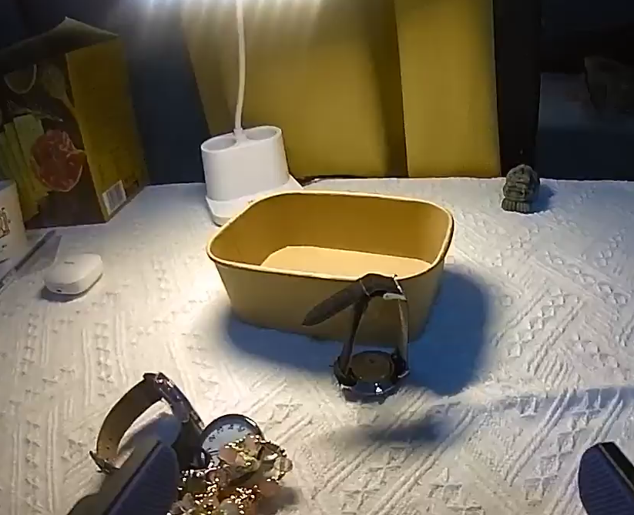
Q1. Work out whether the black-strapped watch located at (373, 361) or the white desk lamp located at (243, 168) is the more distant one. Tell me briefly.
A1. Farther: the white desk lamp

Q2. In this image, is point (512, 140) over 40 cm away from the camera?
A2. Yes

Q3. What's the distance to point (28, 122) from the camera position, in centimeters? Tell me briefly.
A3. Somewhere near 48.1 cm.

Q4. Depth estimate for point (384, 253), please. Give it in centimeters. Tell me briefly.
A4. It's roughly 38.4 cm from the lens.

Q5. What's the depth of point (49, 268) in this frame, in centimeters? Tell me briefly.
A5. Estimated at 46.4 cm.

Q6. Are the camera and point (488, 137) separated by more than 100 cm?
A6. No

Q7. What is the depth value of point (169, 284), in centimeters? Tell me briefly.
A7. Roughly 40.5 cm from the viewpoint.

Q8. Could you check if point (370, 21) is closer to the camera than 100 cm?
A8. Yes

